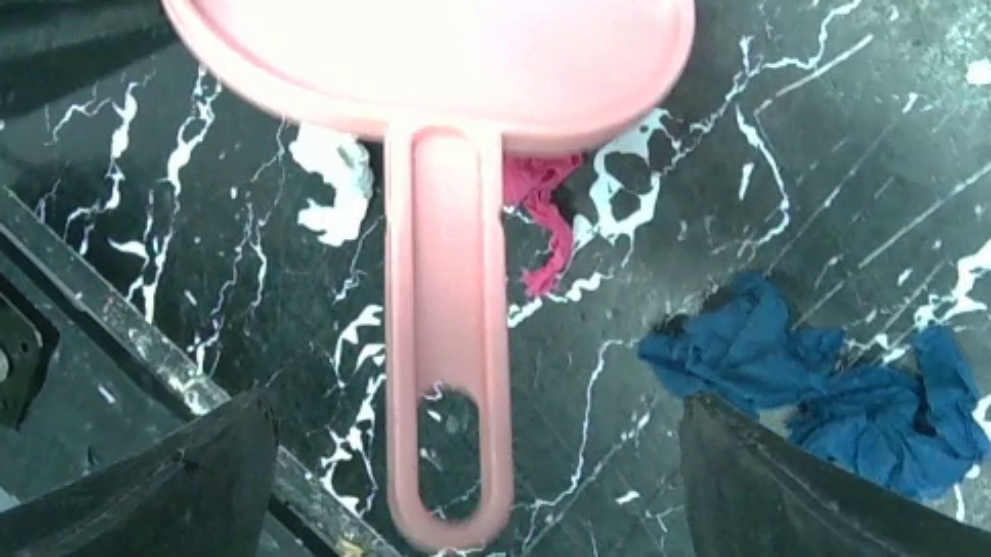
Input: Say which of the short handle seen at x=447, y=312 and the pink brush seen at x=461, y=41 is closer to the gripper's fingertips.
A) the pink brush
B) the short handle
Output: B
